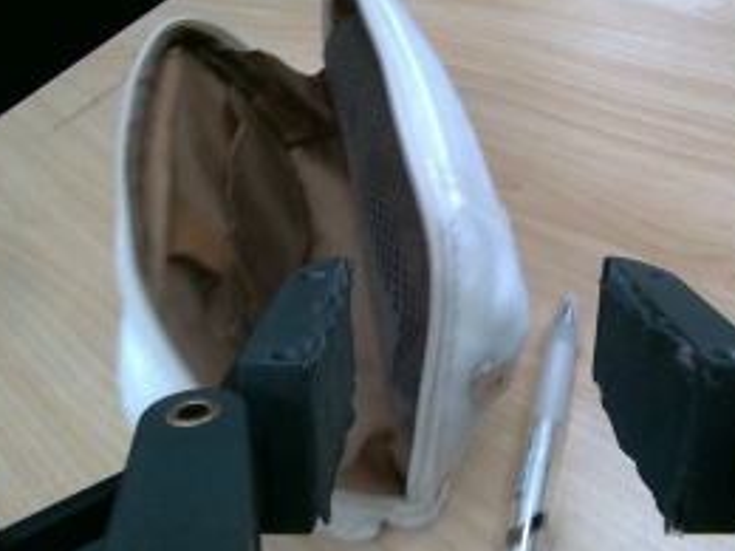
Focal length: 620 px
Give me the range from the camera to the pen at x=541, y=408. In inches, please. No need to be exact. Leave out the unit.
8

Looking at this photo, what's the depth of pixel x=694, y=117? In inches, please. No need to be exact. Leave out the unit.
11

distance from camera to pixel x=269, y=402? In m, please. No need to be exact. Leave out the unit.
0.07

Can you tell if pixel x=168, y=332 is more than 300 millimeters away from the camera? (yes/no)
no

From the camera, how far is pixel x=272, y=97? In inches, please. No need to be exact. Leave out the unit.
12

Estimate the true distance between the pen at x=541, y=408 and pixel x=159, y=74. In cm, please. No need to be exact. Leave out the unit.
19

